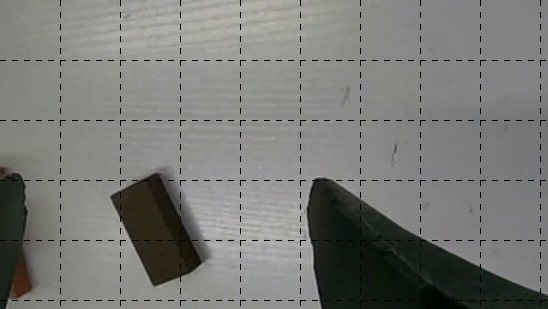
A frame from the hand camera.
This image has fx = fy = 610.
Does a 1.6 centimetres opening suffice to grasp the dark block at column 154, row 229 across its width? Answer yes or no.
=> no
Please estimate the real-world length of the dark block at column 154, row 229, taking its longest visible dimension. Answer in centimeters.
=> That's around 5.9 centimetres.
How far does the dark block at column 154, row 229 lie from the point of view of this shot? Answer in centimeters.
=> It's roughly 35.1 centimetres from the lens.
